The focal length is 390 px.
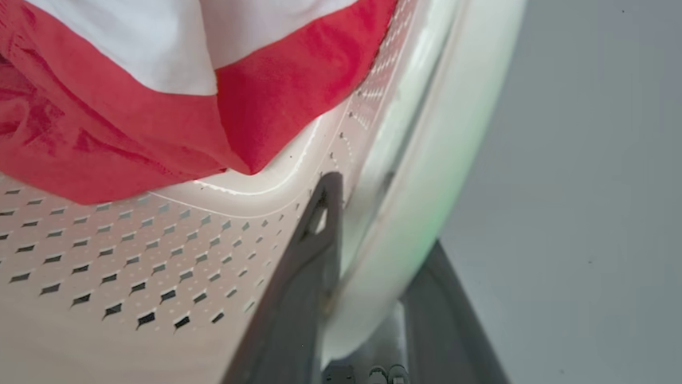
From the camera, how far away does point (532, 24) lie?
0.395 meters

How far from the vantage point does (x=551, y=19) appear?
395 mm

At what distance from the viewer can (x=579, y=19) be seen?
393 millimetres

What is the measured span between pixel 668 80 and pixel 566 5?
139mm

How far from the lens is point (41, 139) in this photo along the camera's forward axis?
8.05 inches

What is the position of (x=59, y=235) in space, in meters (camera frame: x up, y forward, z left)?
(-0.021, 0.197, 0.140)

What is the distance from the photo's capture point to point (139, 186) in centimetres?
21.8

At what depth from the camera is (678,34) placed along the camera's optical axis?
0.390 metres

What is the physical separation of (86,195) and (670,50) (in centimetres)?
55.1

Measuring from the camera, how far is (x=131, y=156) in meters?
0.213

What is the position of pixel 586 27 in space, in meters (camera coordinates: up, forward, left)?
(0.176, 0.393, -0.263)

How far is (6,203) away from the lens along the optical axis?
19.7 cm

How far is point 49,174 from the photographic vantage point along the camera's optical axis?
208mm

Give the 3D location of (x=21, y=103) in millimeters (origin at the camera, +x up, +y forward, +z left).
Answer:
(46, 201, 167)
